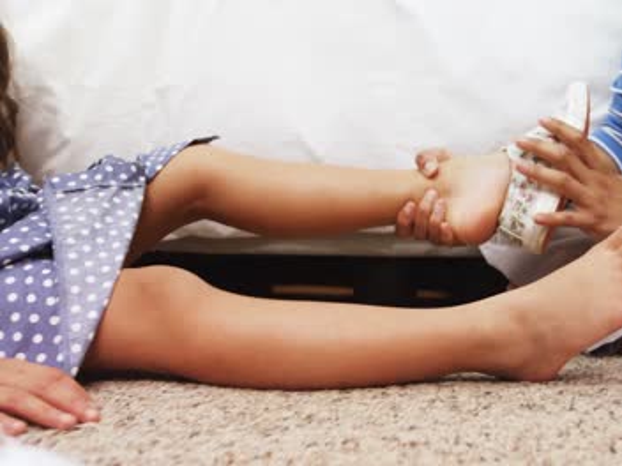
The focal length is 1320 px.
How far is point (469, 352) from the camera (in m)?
1.03
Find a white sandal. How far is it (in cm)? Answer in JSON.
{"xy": [532, 191], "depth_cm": 119.6}
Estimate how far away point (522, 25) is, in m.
1.32
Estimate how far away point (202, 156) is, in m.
1.18
